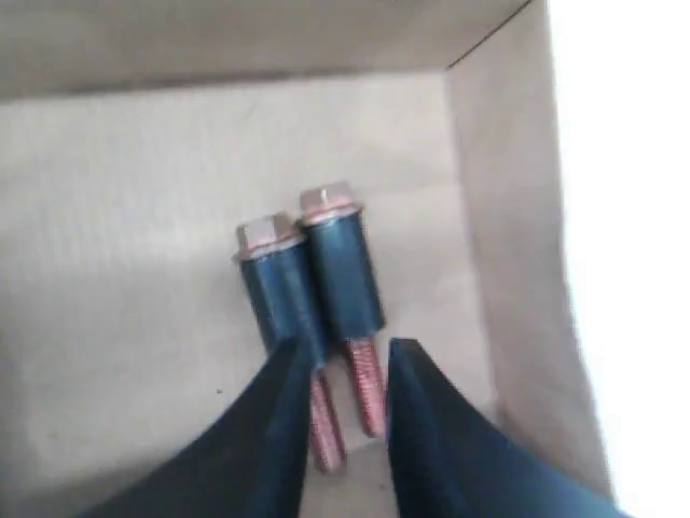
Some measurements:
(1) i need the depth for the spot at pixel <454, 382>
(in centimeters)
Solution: That's 18.1 cm.
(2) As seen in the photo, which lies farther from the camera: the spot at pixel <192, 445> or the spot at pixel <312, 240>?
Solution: The spot at pixel <312, 240> is the more distant one.
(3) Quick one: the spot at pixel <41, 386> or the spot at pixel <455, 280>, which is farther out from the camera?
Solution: The spot at pixel <455, 280>, it's more distant.
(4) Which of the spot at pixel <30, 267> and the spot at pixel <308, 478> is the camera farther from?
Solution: The spot at pixel <308, 478> is further away.
